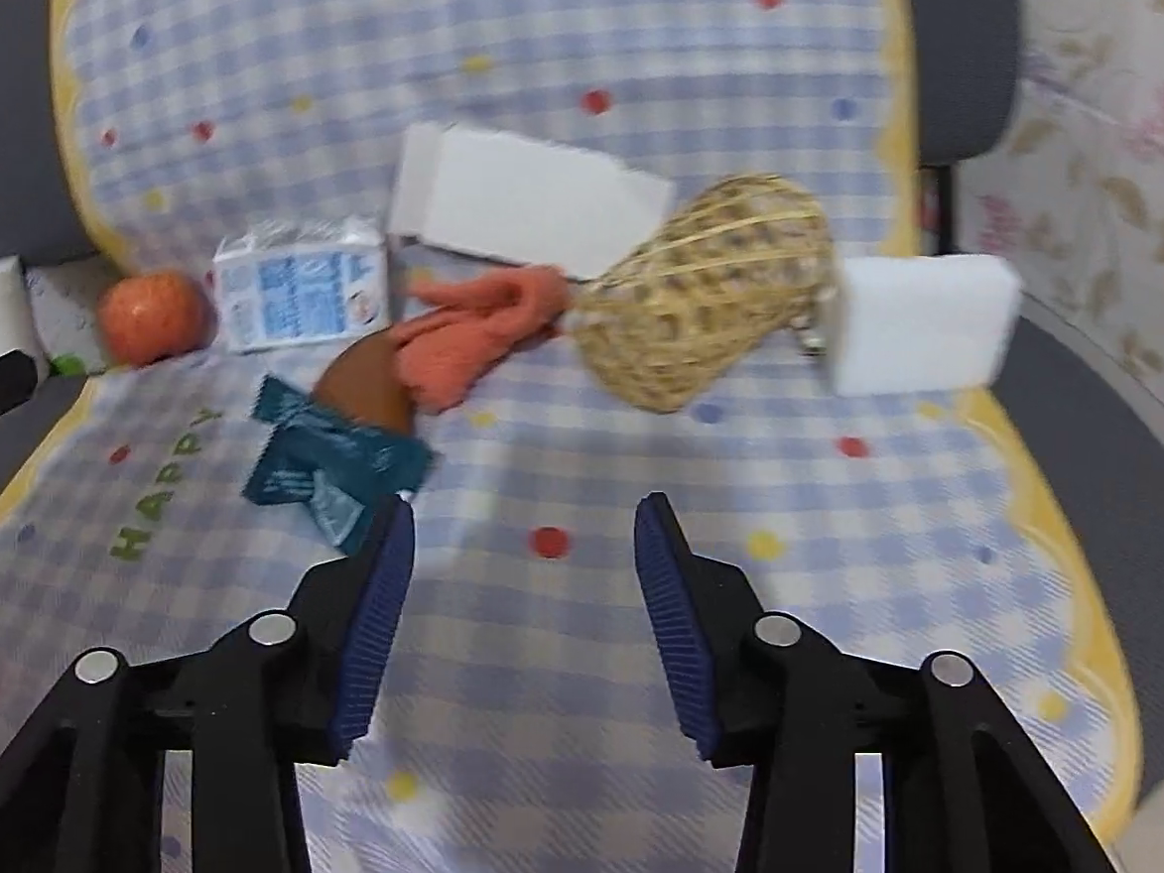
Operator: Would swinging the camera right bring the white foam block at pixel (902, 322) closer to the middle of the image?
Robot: Yes.
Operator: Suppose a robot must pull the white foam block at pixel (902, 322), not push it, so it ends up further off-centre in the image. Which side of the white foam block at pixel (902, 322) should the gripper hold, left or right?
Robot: Right.
